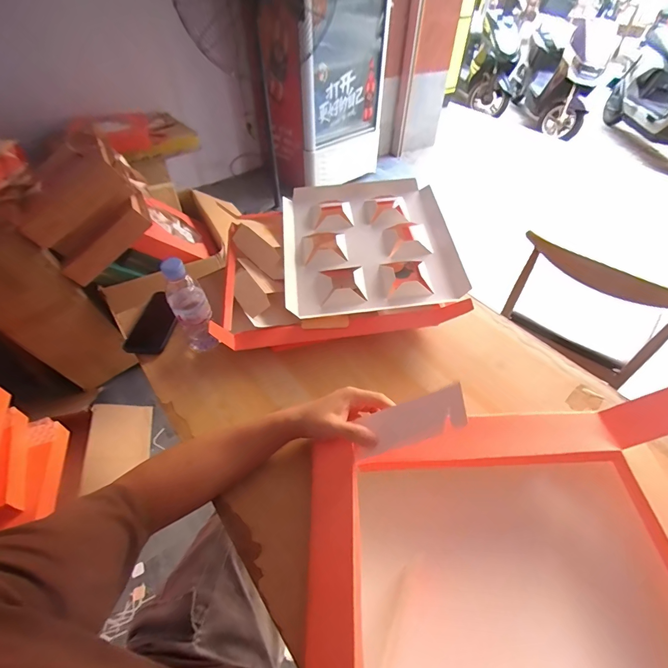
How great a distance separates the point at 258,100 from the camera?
7.608 ft

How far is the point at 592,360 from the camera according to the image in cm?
109.4

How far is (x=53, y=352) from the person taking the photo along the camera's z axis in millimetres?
1275

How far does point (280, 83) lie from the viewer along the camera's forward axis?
227.2cm

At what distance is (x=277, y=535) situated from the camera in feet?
1.504

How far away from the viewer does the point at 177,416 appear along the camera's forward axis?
578 millimetres

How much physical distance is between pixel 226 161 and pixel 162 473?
2.629m

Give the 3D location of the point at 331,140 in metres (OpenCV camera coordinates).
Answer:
(-0.019, -1.311, 2.459)

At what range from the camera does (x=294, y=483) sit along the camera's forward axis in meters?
0.493

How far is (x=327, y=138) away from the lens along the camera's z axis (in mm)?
2430

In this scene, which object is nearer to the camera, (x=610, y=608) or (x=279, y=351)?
(x=610, y=608)

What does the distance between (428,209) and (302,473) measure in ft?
2.032

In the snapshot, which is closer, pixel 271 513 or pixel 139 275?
pixel 271 513

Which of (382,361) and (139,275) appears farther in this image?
(139,275)

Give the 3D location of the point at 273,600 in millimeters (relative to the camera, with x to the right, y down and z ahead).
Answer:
(-69, 302, 411)

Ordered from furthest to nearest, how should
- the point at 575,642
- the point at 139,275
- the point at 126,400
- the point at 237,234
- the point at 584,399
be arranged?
1. the point at 126,400
2. the point at 139,275
3. the point at 237,234
4. the point at 584,399
5. the point at 575,642

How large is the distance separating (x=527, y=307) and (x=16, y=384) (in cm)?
180.3

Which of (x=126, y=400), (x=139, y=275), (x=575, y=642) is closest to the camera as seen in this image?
(x=575, y=642)

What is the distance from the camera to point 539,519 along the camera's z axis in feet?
1.513

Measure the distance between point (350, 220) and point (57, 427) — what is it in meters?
1.141

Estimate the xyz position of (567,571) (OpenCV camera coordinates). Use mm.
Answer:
(276, 279, 429)

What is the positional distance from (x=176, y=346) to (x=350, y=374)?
0.323 m

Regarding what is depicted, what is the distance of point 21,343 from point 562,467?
1.526 m
